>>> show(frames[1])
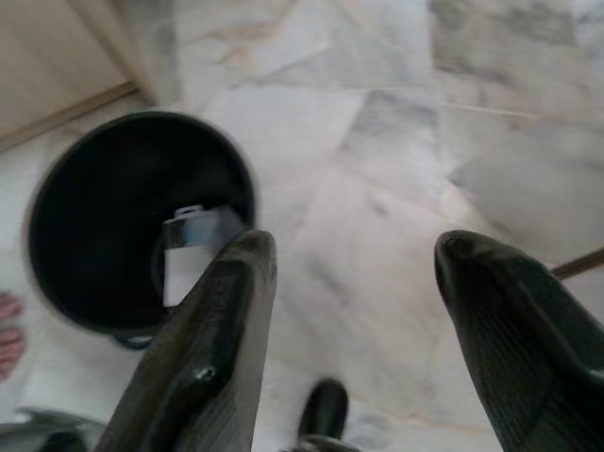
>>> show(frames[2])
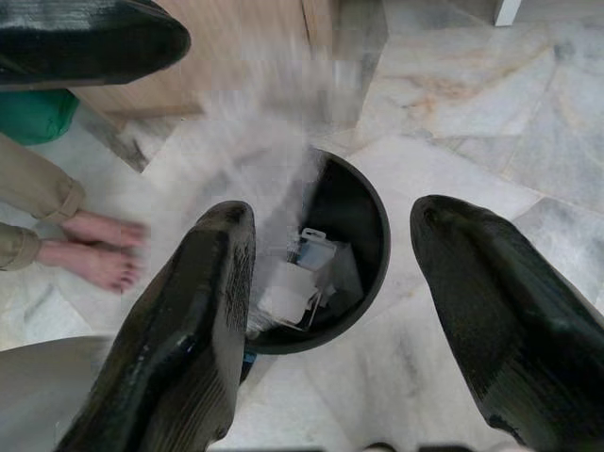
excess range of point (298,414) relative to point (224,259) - 24.4 inches.
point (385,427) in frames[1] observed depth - 25.2 inches.
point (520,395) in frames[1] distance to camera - 2.5 inches.
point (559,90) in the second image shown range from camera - 32.5 inches.
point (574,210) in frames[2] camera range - 28.9 inches.
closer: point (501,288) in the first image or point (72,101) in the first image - Point (501,288) in the first image.
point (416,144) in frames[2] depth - 33.1 inches.
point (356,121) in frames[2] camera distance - 34.9 inches.
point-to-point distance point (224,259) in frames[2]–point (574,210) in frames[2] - 33.9 inches.
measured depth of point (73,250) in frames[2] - 33.2 inches.
